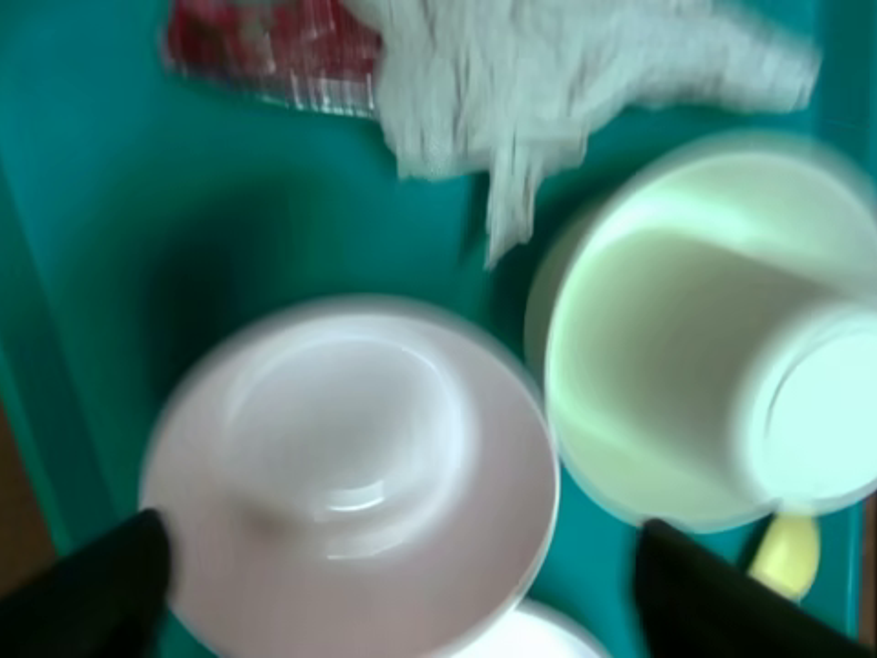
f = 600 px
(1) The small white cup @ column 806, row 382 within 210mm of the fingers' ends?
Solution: yes
